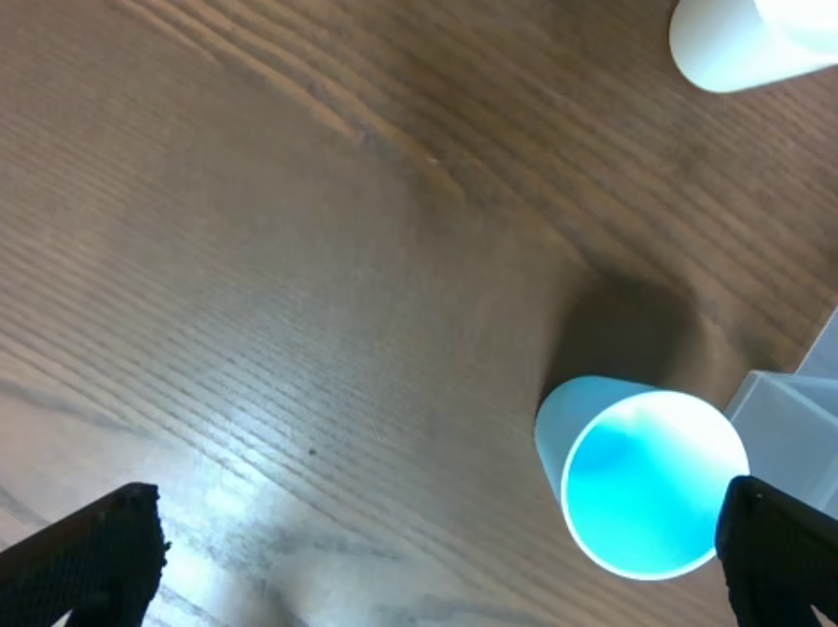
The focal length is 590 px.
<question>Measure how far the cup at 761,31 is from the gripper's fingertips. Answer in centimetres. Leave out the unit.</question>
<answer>23.0</answer>
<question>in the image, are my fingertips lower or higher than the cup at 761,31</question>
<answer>lower</answer>
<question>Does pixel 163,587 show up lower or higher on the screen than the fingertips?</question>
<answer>lower</answer>
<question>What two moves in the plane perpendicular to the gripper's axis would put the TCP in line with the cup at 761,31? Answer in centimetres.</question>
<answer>13.0 to the right, 6.8 up</answer>
